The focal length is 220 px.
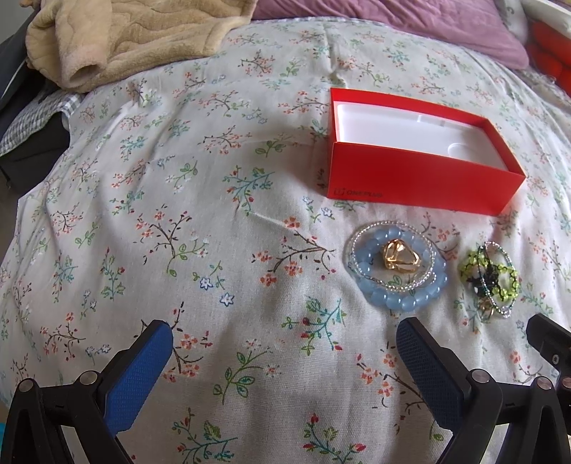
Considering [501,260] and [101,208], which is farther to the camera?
[101,208]

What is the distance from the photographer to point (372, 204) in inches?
8.19

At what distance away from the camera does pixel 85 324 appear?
0.529 ft

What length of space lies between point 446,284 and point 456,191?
0.079 m

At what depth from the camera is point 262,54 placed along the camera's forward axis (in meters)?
0.340

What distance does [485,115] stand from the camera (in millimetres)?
277

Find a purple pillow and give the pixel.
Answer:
(410, 21)

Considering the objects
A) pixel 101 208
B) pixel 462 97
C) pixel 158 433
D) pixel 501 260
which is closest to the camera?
pixel 158 433

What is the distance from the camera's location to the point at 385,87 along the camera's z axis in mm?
304

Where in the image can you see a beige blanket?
[118, 39]

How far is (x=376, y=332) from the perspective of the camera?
0.154 metres

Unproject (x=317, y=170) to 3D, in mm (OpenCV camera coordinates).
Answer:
(28, -62, 226)

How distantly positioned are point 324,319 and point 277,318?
0.098ft

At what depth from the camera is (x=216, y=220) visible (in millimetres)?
202

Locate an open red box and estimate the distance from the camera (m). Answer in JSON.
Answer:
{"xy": [421, 178], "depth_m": 0.179}

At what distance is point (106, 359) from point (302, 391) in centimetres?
14.4

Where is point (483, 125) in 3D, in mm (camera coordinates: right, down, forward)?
(215, -124, 203)

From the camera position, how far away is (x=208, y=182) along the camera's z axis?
0.224 m

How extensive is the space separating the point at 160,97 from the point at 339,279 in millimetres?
401

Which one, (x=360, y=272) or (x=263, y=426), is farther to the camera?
(x=360, y=272)

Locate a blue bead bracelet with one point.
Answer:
[396,299]
